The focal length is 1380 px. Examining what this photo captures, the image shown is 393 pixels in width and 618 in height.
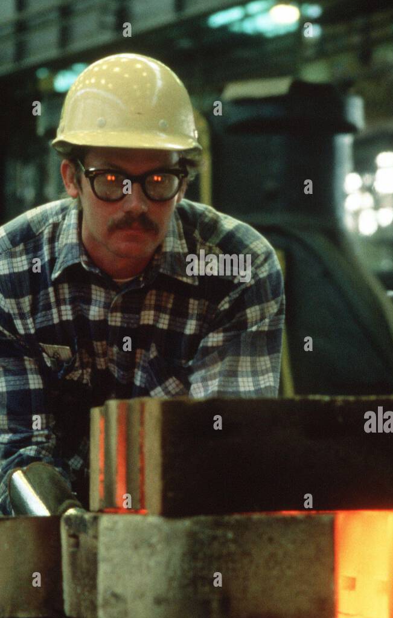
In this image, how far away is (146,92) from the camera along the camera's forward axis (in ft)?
14.9

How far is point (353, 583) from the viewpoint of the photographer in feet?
12.6

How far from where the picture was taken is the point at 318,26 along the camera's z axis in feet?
45.8

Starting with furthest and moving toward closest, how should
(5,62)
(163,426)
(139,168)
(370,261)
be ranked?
(370,261), (5,62), (139,168), (163,426)

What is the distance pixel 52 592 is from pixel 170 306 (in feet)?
3.59

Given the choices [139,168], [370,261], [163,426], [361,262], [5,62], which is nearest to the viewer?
[163,426]

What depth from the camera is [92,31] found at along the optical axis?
558 inches

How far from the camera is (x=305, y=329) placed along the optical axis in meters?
10.0

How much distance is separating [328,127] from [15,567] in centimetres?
672

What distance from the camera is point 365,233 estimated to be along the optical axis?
2252 centimetres

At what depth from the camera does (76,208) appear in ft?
15.5

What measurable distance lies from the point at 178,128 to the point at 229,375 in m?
0.83

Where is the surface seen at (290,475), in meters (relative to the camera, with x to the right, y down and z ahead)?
(0.25, 0.44, 3.63)

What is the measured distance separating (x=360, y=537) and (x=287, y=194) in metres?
6.68

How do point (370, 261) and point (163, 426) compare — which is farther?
point (370, 261)

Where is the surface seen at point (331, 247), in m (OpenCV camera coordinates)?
(0.99, -0.45, 10.12)

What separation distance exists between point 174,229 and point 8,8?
11.0 meters

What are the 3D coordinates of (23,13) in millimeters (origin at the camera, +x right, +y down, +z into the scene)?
(-1828, -3126, 14624)

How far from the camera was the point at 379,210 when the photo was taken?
74.1ft

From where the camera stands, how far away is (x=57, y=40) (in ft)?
48.1

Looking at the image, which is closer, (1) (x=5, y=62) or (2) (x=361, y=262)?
(2) (x=361, y=262)

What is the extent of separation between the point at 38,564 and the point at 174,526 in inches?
30.5
